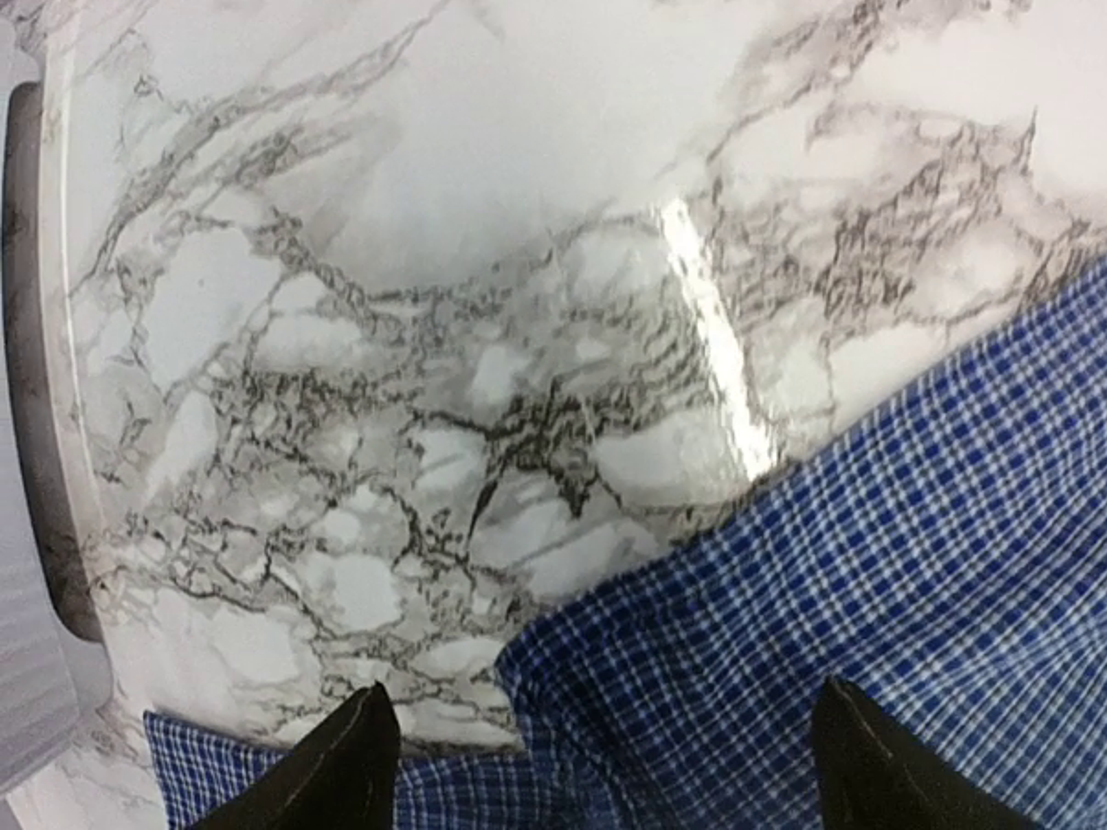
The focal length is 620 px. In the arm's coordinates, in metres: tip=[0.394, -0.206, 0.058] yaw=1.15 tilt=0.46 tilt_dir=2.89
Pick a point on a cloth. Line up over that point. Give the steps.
Cloth: at (968, 559)
Going straight down, the gripper lands at: (620, 637)
Error right in the image ≈ 0.086 m
Error up in the image ≈ 0.014 m
Image right, in the arm's axes = (cos(yaw), sin(yaw)) = (cos(1.15), sin(1.15)) = (0.408, 0.913)
Image up, in the arm's axes = (-sin(yaw), cos(yaw)) = (-0.913, 0.408)
Move = error right × image right + error up × image up = 0.086 × (0.408, 0.913) + 0.014 × (-0.913, 0.408) = (0.022, 0.084) m
Target = tip + move = (0.394, -0.206) + (0.022, 0.084) = (0.416, -0.122) m
Length of the move = √(0.022² + 0.084²) = 0.087 m
Lined up to begin with (within 0.02 m)? 0.087 ≥ 0.02, so no
